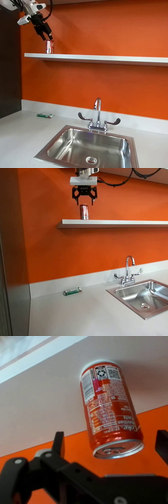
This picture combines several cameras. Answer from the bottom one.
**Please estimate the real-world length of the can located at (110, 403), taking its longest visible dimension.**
11.3 centimetres.

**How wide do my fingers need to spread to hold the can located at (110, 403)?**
5.2 centimetres.

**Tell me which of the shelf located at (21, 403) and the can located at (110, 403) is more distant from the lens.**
The shelf.

